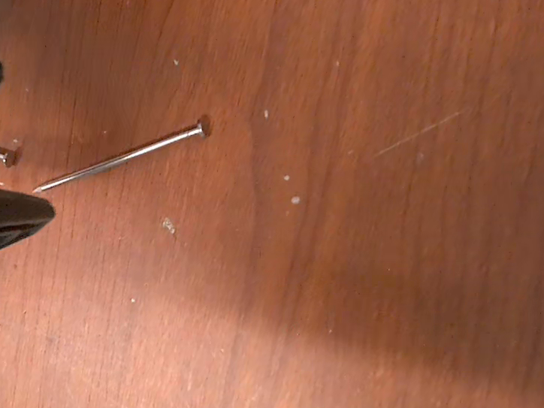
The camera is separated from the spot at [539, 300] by 19 cm.
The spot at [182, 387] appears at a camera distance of 19 cm.
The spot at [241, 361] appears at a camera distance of 19 cm.
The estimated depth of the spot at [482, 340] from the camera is 19 cm.
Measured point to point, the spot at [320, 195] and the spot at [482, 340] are 7 cm apart.
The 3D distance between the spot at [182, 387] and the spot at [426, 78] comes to 13 cm.
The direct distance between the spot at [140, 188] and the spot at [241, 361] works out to 7 cm.
